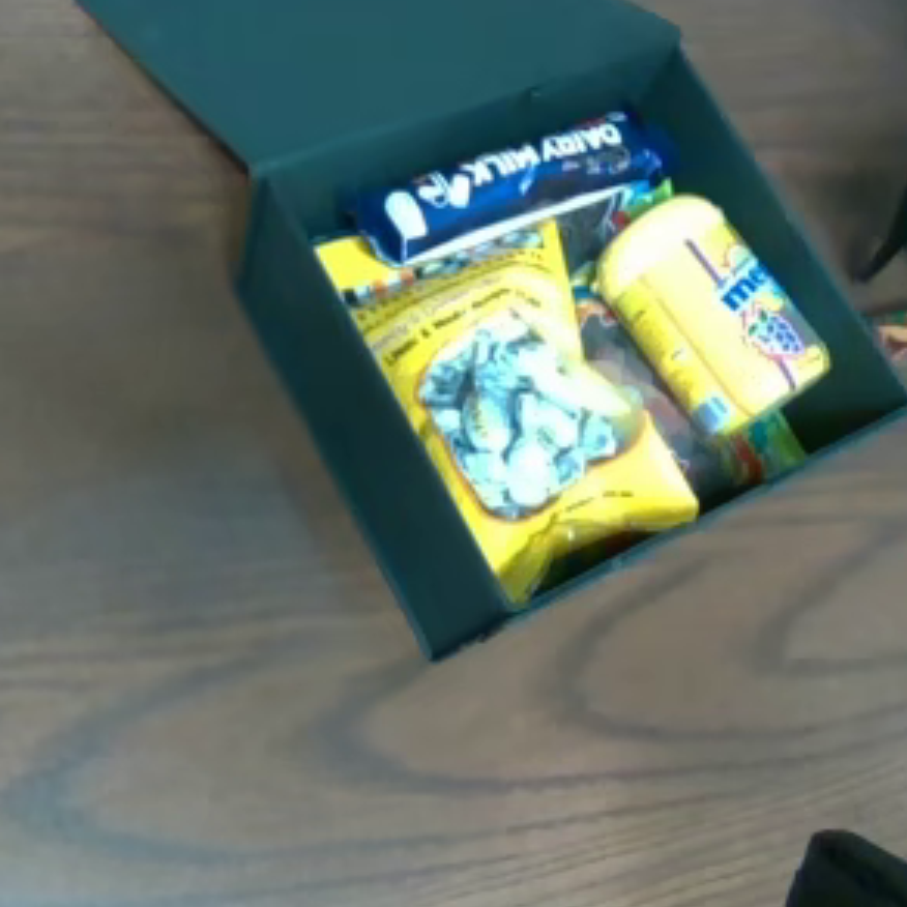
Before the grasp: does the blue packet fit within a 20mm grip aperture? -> no
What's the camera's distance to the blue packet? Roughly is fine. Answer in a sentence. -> The blue packet is at a depth of 401mm.
